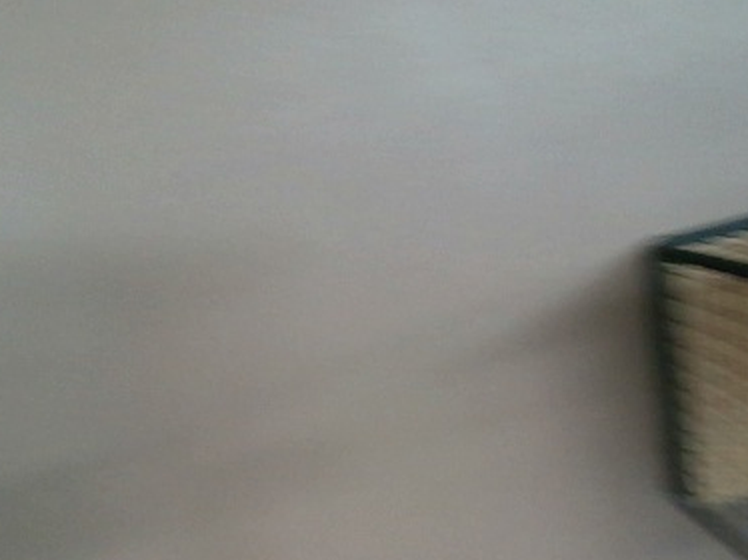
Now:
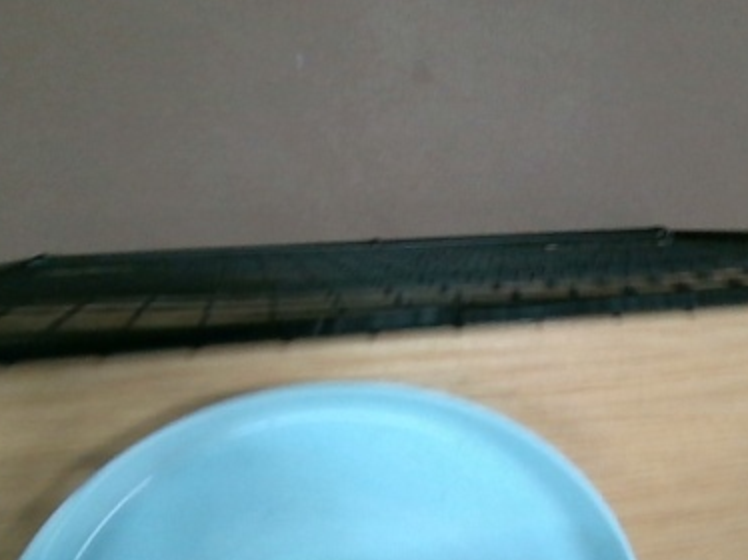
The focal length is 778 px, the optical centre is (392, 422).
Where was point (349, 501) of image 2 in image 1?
out of view
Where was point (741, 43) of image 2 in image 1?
out of view
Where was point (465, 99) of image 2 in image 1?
out of view
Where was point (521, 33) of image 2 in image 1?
out of view
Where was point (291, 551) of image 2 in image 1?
out of view
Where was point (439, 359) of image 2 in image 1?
out of view
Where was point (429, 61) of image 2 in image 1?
out of view
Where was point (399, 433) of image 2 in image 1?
out of view
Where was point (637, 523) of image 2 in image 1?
out of view
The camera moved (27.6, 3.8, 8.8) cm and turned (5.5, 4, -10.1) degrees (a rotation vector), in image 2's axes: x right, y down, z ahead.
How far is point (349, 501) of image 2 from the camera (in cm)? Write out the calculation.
Same point in image 1: out of view, so can't triangulate
Depth by eye ≈ 21.2 cm
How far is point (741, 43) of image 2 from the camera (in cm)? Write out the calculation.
Same point in image 1: out of view, so can't triangulate
Depth by eye ≈ 36.6 cm
